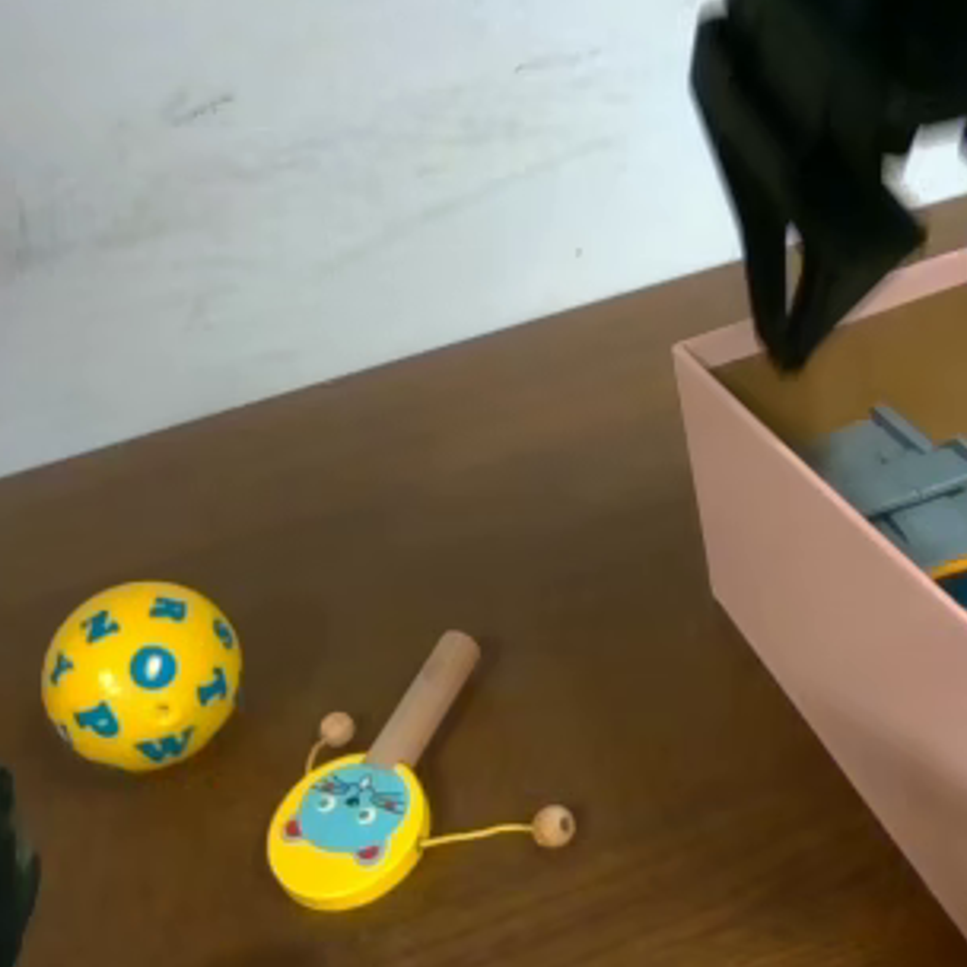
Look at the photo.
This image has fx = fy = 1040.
<question>Give your best guess for how wide the one-eyed yellow ball @ (147, 650) is.
1: 6.1 centimetres
2: 4.0 centimetres
3: 9.2 centimetres</question>
<answer>1</answer>
